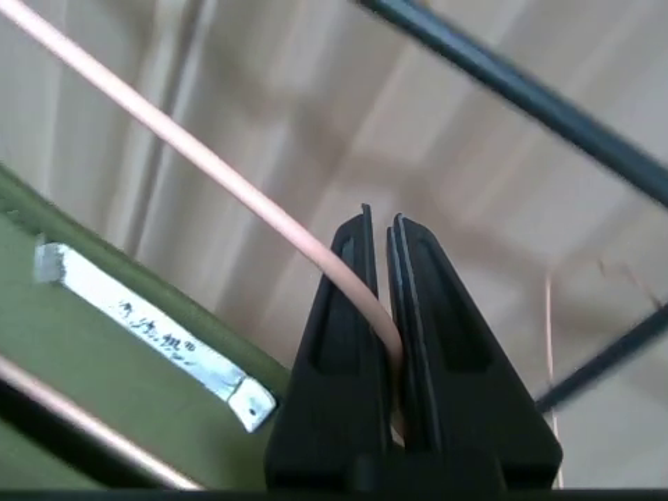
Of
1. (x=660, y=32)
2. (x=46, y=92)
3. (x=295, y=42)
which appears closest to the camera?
(x=660, y=32)

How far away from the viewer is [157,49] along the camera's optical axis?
0.579 meters

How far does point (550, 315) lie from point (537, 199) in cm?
19.2

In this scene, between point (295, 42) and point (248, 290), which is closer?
point (295, 42)

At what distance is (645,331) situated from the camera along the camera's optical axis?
32.6cm

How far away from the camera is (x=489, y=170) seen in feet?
1.764

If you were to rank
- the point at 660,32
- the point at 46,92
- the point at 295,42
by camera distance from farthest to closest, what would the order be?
the point at 46,92, the point at 295,42, the point at 660,32

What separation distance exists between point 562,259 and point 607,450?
1.336ft

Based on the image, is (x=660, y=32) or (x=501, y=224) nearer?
(x=660, y=32)

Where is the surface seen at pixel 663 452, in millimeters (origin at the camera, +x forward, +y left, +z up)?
(712, -543, -334)

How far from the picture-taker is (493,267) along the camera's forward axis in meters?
0.617

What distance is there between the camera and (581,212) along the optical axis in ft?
1.748

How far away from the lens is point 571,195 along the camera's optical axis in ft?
1.720

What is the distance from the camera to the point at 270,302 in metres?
0.795

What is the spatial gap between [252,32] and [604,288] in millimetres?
553

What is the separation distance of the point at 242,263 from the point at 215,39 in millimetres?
349

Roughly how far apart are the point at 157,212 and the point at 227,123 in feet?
0.750

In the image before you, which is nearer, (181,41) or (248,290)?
(181,41)

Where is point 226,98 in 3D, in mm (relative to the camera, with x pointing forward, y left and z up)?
(594, 139, 199)

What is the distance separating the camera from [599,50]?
1.418 ft

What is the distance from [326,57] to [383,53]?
68mm

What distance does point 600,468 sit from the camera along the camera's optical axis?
30.58 inches

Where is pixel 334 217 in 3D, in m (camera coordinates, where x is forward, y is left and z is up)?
(0.654, -0.004, 0.047)
